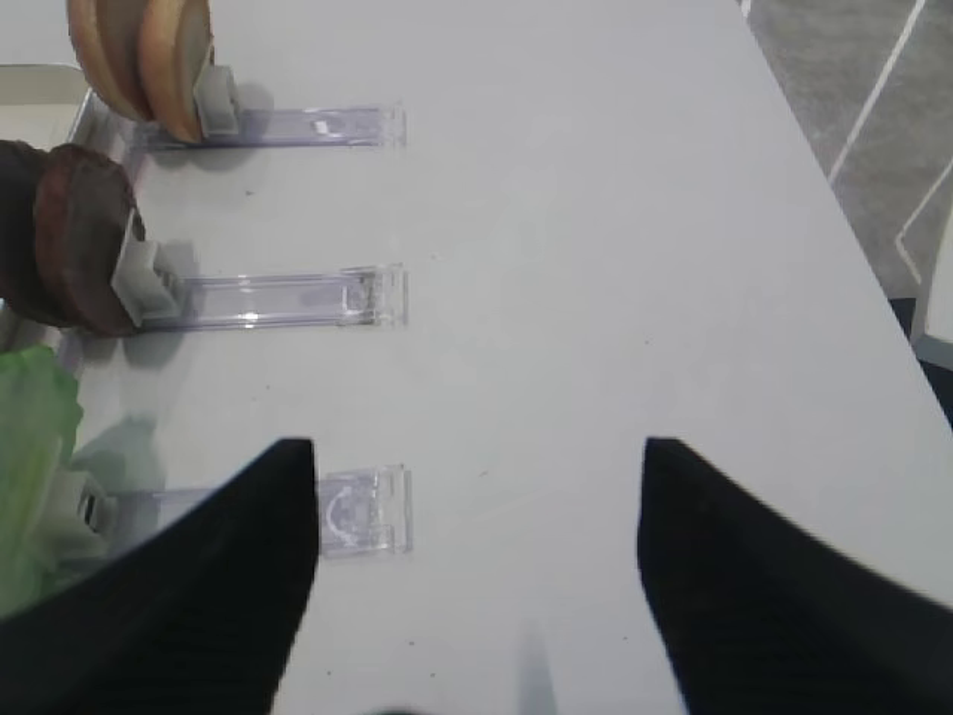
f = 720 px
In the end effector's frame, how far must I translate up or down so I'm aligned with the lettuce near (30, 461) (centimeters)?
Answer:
6 down
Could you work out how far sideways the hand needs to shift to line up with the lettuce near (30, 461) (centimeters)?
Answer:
15 to the left
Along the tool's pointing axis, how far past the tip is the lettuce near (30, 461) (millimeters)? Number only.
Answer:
108
